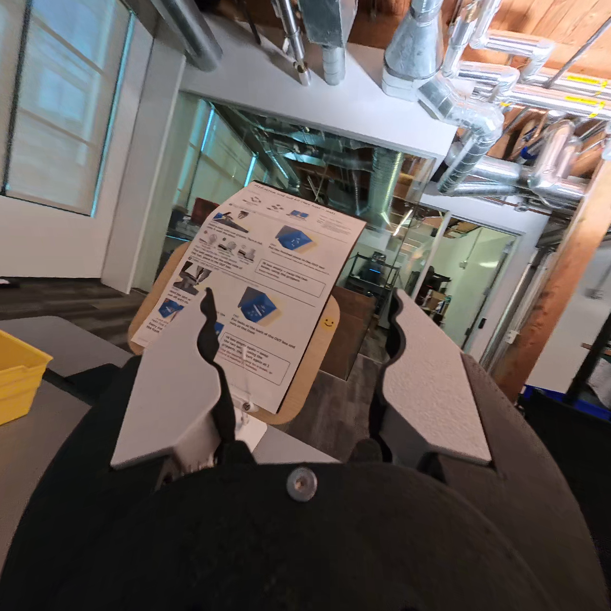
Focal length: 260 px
Can you measure the light wooden board at (317, 360) to the yellow bin at (16, 373)? Roughly is fine.

0.4m

What depth would a depth sensor at the camera report for the spot at pixel (207, 67)? Roughly is fine.

2.7m

Checking: how far is the printed instruction sheet at (264, 284) from my camera right now? Roughly is fine.

0.5m

Where along the depth axis is the table at (76, 340), counting from the camera? Roughly is fine.

0.6m

What's the range from the camera to the spot at pixel (68, 149)? Roughly is fine.

2.5m

For this image, is the camera closer to the spot at pixel (40, 595) or not, when compared with the yellow bin at (16, 373)? Reply YES or NO.

YES

For my depth test, please say which of the spot at pixel (380, 150) and the light wooden board at (317, 360) is the farther object.

the spot at pixel (380, 150)

What's the depth of the spot at pixel (164, 91) in this frame? Roughly is fine.

2.7m

